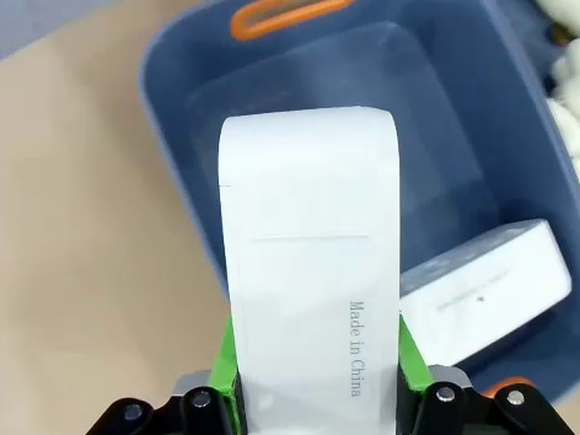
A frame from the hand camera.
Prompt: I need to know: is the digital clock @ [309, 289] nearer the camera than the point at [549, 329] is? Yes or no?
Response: yes

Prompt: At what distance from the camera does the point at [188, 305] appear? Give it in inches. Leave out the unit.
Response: 11.6

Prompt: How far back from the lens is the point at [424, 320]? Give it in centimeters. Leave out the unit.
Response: 22.2

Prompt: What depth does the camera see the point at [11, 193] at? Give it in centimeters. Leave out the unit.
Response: 28.9

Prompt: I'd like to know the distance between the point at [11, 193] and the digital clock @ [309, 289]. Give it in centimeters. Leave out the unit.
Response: 28.0

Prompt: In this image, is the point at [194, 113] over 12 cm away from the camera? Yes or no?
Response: yes

